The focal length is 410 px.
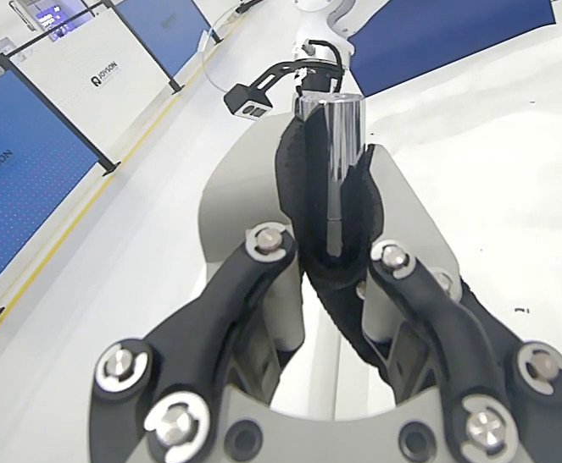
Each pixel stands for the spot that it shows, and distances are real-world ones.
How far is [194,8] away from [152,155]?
289.3cm

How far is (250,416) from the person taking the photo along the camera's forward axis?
0.070m

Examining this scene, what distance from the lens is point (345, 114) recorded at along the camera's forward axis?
0.384 ft

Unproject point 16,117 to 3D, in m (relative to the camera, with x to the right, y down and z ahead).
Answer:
(-1.968, -0.846, 3.111)

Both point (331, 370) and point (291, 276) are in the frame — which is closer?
point (291, 276)

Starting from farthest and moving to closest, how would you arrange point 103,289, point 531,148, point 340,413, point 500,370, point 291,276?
point 103,289 > point 531,148 > point 340,413 > point 291,276 > point 500,370

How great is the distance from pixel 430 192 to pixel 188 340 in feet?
1.528

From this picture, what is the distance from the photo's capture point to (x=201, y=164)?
8.911 ft

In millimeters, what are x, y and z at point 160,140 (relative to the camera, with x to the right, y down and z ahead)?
(-1056, -801, 3625)

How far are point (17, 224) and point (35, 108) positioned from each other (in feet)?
3.051

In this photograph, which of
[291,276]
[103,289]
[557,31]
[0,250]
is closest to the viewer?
[291,276]

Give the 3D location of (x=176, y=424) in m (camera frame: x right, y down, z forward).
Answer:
(-0.015, 0.029, 0.069)

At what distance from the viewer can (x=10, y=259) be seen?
2946 mm

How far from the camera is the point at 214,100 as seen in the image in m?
3.607

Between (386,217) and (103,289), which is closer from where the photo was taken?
(386,217)

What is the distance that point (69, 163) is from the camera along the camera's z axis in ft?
11.141

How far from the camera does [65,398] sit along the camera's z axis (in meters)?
1.781

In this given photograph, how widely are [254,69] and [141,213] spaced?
178.6cm

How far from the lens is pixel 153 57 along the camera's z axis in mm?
4422

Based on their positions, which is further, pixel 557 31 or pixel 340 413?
pixel 557 31

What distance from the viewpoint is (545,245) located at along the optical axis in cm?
36.0

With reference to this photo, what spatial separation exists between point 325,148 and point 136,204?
2875 mm

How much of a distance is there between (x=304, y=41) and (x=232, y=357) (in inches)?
18.53
